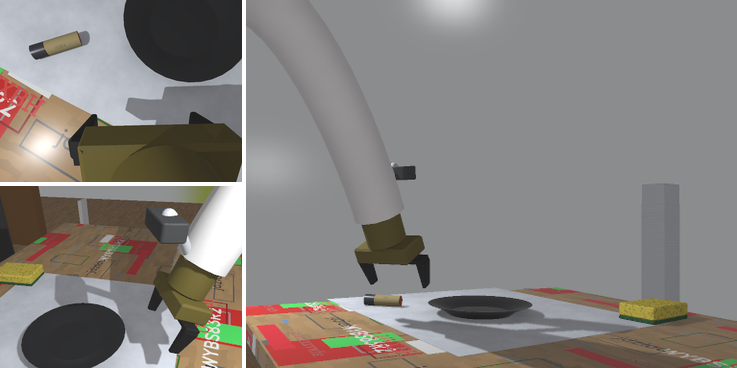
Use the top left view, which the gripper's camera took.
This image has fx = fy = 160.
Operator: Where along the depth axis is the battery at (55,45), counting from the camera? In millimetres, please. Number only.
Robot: 216
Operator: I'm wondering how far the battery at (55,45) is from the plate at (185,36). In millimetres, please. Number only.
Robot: 192
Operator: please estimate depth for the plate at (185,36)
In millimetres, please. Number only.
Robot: 236
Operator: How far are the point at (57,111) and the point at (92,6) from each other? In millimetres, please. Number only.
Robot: 170
